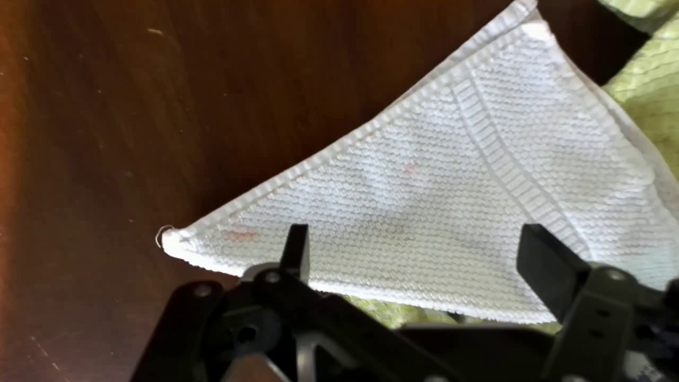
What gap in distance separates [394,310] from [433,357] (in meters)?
0.18

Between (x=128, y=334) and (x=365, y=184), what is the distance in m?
0.17

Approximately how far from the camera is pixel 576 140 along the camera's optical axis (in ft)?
0.79

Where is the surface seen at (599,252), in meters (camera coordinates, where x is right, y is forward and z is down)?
(0.155, 0.236, 0.036)

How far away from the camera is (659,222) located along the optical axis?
0.24m

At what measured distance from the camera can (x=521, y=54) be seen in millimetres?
244

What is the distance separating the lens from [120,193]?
0.22m

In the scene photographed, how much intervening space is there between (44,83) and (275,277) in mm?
175

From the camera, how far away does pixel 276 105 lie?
227 millimetres

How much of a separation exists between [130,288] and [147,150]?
85mm

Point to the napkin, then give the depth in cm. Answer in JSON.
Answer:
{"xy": [403, 212], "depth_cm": 24.4}

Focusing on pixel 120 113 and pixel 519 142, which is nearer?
pixel 120 113

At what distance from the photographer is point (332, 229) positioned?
0.769ft

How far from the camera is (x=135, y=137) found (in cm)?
21.4

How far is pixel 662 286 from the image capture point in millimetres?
264

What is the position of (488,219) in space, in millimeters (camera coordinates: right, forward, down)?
(92, 245, 16)

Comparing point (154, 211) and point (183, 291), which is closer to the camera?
point (183, 291)

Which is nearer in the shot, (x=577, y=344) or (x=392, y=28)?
(x=577, y=344)
